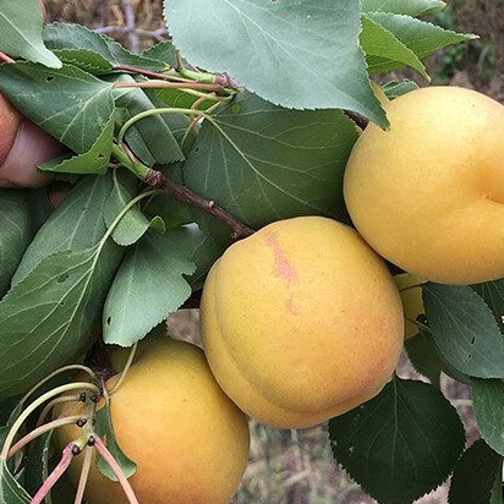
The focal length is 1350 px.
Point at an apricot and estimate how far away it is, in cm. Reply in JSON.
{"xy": [300, 322], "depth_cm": 31.1}
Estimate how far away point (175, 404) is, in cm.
32.9
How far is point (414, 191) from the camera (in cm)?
30.4
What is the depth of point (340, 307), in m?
0.311
